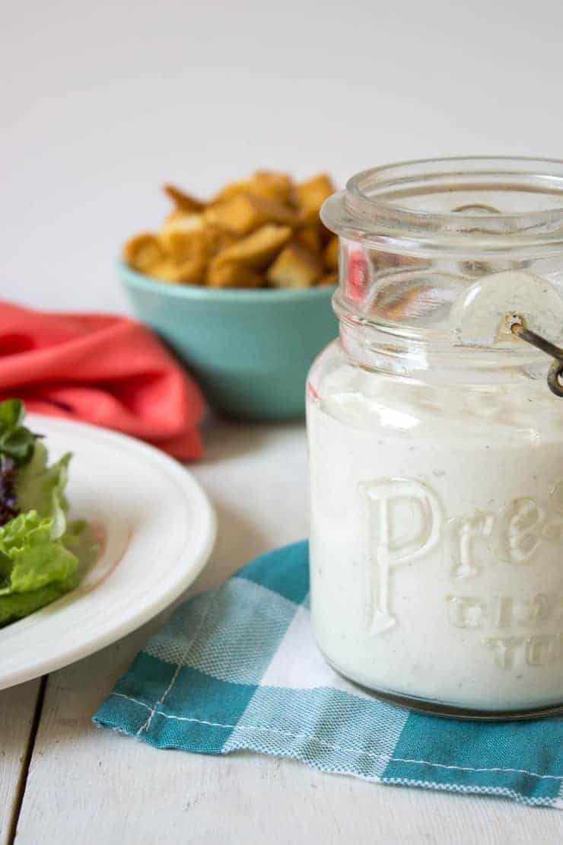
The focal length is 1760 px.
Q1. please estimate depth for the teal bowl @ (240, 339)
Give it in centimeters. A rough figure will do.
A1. 65 cm.

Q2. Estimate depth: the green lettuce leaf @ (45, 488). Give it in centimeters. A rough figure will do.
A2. 53 cm.

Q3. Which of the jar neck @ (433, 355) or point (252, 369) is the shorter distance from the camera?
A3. The jar neck @ (433, 355).

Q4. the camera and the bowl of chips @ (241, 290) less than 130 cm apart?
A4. Yep.

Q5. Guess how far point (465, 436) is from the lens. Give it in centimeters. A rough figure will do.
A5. 43 cm.

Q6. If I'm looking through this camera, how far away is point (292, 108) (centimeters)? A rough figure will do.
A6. 77 cm.

